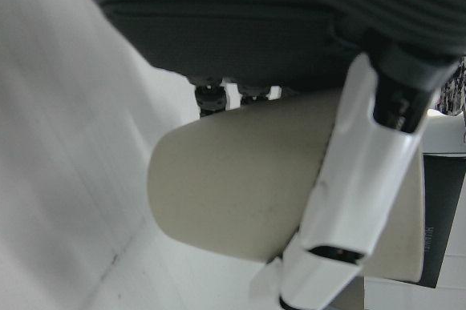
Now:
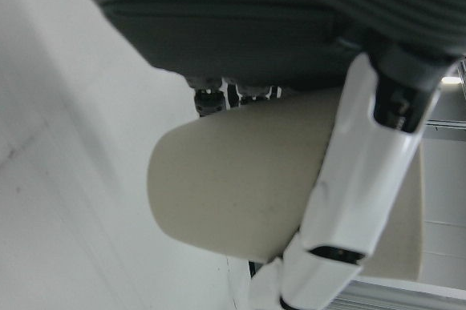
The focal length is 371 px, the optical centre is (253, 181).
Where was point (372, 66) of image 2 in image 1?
on the gripper
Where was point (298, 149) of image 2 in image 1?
moved
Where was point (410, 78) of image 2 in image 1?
on the gripper
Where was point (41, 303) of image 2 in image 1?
out of view
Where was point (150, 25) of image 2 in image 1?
on the gripper
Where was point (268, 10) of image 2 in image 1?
on the gripper
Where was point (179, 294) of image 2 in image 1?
out of view
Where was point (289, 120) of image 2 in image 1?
moved
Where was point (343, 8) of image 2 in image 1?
on the gripper
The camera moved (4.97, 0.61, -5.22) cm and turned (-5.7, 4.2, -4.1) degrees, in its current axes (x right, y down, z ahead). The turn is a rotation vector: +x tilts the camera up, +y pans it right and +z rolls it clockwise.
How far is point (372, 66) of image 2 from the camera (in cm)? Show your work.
Match in image 1: it moves with the camera, so can't triangulate
Estimated depth ≈ 7.2 cm
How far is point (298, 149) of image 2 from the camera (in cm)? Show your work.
Match in image 1: it moved, so can't triangulate
Estimated depth ≈ 11.0 cm
